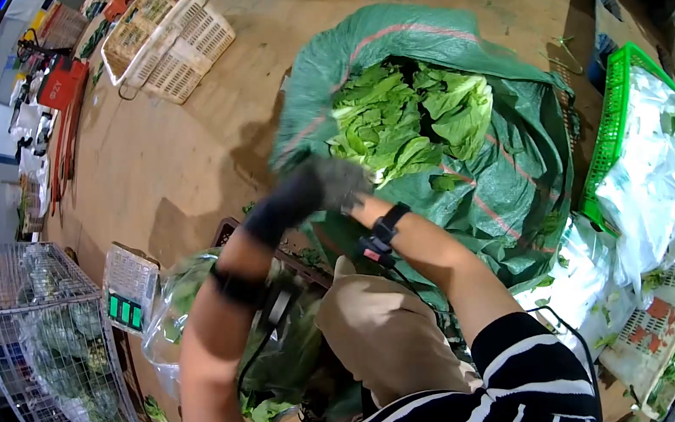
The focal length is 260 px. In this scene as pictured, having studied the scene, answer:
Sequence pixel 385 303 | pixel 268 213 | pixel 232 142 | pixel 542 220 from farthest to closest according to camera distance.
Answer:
pixel 232 142, pixel 542 220, pixel 385 303, pixel 268 213

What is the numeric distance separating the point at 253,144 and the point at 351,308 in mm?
678

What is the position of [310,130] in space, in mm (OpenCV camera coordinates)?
(-47, -135, 429)

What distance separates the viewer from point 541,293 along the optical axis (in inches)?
22.45

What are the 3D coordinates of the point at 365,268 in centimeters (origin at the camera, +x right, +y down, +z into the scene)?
(6.9, 14.2, 64.1)

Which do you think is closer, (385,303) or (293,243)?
(385,303)

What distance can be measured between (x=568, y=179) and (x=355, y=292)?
678mm

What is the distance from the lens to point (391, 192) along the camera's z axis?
0.689 metres

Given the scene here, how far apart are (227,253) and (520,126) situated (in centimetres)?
76.1

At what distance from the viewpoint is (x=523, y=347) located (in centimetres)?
16.8

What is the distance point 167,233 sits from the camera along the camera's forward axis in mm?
906

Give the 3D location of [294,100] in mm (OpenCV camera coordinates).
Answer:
(-76, -191, 428)

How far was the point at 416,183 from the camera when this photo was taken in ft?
2.260

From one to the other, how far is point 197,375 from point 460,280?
0.328 meters

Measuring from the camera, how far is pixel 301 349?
0.452 metres

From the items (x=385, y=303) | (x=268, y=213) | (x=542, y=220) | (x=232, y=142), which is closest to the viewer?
(x=268, y=213)

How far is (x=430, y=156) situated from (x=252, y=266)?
557 millimetres

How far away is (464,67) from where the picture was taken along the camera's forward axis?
0.463 metres

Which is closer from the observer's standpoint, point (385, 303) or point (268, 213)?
point (268, 213)

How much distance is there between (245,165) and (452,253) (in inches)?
27.17

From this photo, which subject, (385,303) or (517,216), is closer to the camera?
(385,303)

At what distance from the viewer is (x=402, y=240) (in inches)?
14.41

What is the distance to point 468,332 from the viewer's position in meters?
0.251
